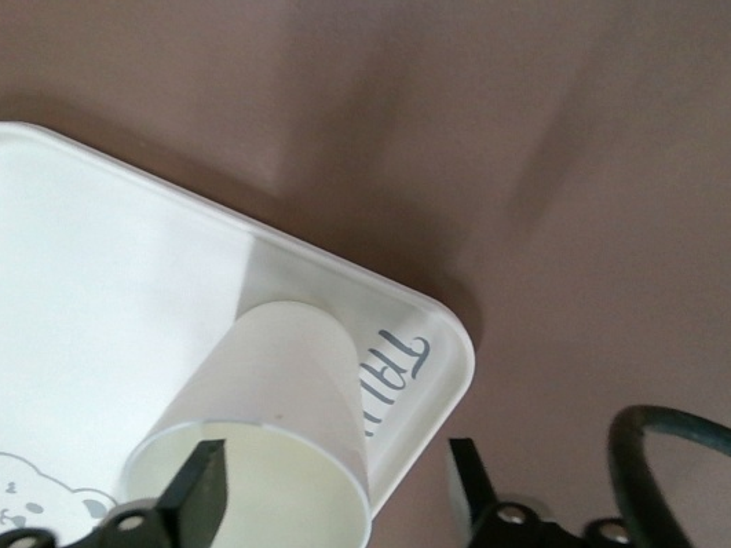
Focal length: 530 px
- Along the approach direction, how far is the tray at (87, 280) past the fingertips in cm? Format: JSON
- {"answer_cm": 6.4}
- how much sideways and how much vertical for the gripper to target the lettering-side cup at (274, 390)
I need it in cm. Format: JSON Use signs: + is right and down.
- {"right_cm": -1.7, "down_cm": -2.3}
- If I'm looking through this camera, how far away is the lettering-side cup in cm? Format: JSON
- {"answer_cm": 15.7}
